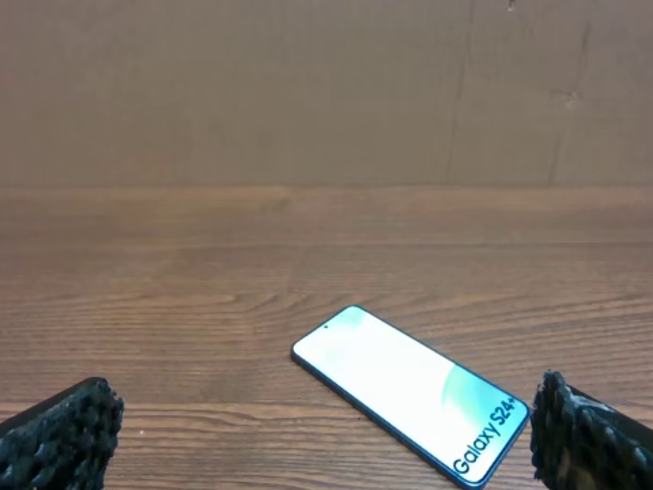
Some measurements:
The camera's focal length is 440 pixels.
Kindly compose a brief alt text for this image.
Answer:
A Galaxy S24+ smartphone resting on a wood-grain surface between two gripper fingers.
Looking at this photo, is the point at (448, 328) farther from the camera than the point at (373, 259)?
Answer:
no
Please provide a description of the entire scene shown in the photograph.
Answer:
A smartphone with a bright, pale screen displaying the text "Galaxy S24+" lies diagonally on a brown wood-grain surface. Two dark, textured gripper fingers are visible at the lower left and lower right edges. A plain brownish panel fills the background.
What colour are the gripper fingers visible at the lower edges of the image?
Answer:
The gripper fingers are black.
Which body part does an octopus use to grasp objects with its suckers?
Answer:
An octopus uses its arms, which are lined with suckers, to grasp objects.
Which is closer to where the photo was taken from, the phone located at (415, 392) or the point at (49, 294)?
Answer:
It looks like the phone located at (415, 392) is nearer.
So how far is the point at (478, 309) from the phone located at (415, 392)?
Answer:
Roughly 4.7 inches.
